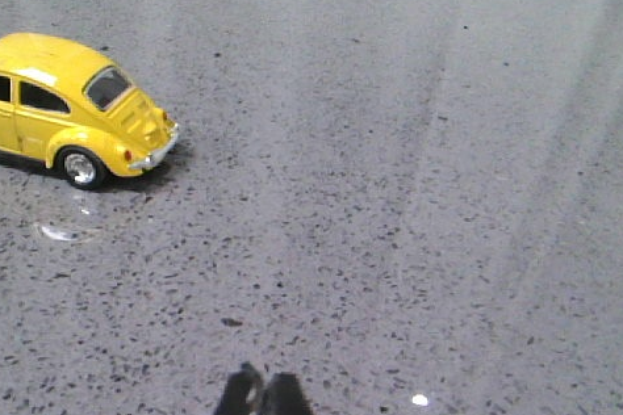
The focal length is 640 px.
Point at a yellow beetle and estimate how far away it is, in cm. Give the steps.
Position in the image: (40, 97)
Opposite edges: (21, 153), (53, 37)
Apparent span = √((53 - 21)² + (153 - 37)²) = 120 px
Actual span ≈ 4.7 cm
Distance from the camera = focal length × actual span / apparent span = 640 × 4.7 / 120 = 25.1 cm
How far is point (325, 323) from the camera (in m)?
0.194
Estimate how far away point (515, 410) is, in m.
0.174
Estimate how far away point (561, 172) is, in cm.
28.2
